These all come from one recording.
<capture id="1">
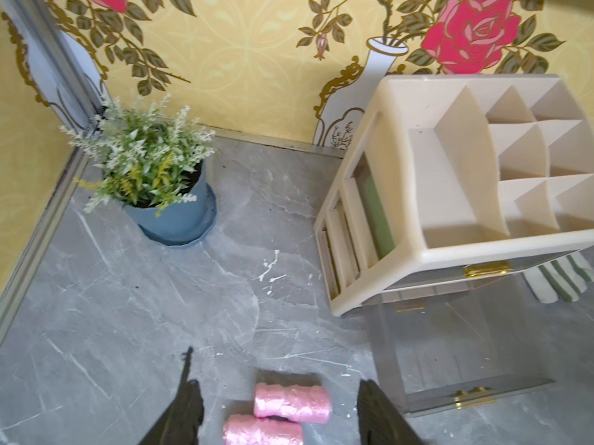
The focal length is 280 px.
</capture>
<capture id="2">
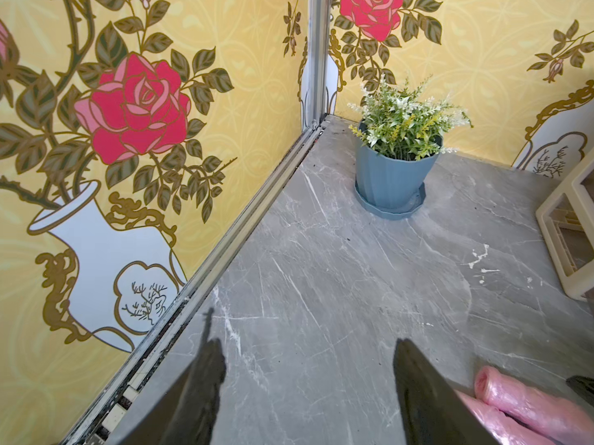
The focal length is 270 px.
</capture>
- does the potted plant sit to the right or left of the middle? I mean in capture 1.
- left
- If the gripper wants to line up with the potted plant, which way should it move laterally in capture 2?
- right
